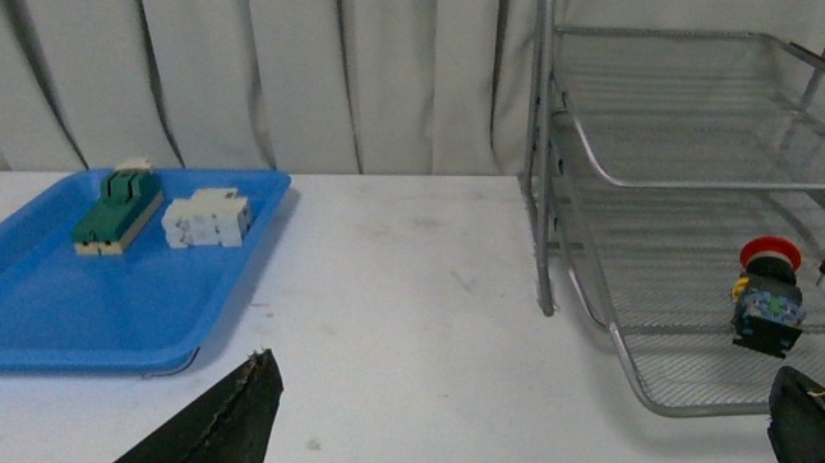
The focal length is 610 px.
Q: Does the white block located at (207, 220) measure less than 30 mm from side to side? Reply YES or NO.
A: NO.
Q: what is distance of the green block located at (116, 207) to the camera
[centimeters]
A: 62.9 cm.
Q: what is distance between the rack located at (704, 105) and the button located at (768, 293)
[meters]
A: 0.336 m.
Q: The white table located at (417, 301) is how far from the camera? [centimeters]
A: 53.2 cm.
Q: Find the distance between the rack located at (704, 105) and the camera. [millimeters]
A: 656 mm.
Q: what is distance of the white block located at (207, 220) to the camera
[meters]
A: 0.595 m.
